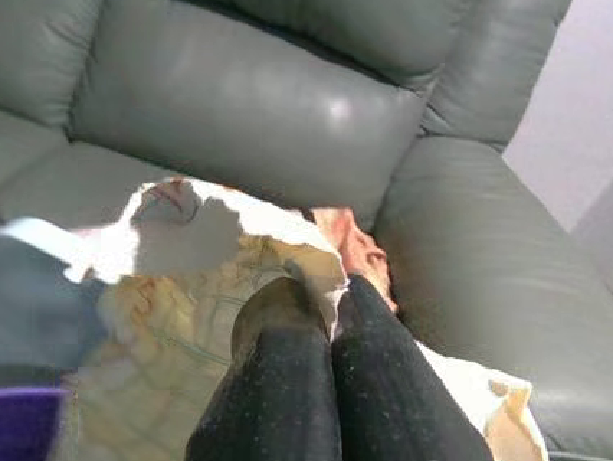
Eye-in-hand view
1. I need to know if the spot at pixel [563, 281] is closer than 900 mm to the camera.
Yep.
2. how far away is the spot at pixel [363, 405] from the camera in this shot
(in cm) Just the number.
6.4
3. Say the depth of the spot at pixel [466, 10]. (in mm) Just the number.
909
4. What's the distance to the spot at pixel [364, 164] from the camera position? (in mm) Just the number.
906
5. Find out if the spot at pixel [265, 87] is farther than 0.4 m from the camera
Yep.
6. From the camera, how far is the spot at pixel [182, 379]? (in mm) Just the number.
117
